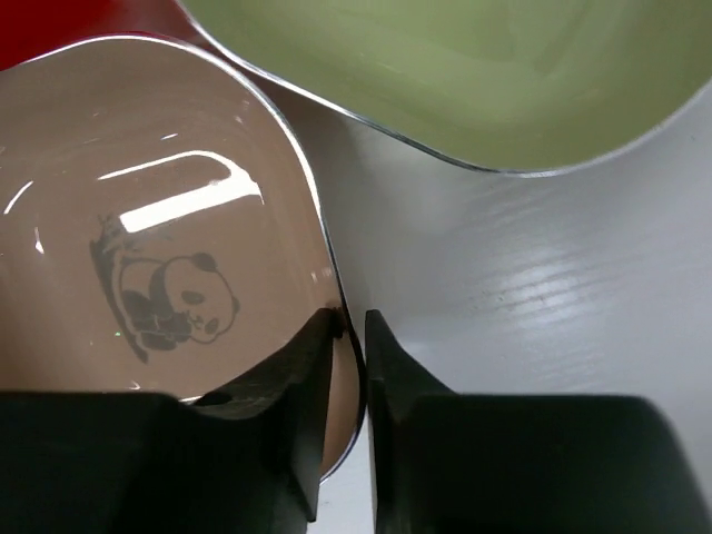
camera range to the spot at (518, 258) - 0.148 meters
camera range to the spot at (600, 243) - 0.144 meters
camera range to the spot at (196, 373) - 0.173 meters
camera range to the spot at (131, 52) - 0.138 meters
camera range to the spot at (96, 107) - 0.147 meters
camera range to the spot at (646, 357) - 0.155 meters
